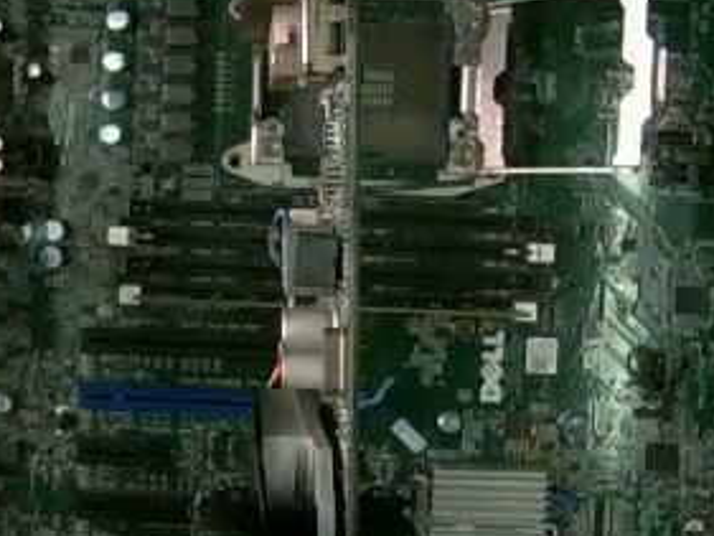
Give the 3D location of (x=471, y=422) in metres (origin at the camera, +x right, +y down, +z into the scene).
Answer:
(0.041, 0.056, 0.373)

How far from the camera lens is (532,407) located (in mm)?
375

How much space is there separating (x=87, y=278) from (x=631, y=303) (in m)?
0.20

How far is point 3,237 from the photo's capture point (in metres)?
0.35

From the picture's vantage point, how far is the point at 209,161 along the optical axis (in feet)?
1.19

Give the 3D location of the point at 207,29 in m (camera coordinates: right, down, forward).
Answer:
(-0.055, -0.087, 0.359)

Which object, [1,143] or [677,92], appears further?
[677,92]

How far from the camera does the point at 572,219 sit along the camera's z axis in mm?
373

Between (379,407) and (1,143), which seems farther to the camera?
(379,407)

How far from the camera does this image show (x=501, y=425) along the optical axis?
0.37m

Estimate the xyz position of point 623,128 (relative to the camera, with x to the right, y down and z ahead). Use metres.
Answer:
(0.084, -0.045, 0.327)

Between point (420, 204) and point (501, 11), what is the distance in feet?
0.24

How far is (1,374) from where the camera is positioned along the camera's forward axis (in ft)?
1.18

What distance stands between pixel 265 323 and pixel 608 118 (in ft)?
0.47

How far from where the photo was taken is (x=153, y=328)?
1.185 feet

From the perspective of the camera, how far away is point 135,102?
35.7 cm

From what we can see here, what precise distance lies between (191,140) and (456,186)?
0.10m

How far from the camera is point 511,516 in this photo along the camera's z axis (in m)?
0.37

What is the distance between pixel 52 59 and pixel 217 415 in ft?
0.47

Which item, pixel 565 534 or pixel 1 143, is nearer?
pixel 1 143

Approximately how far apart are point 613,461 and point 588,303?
0.06 meters
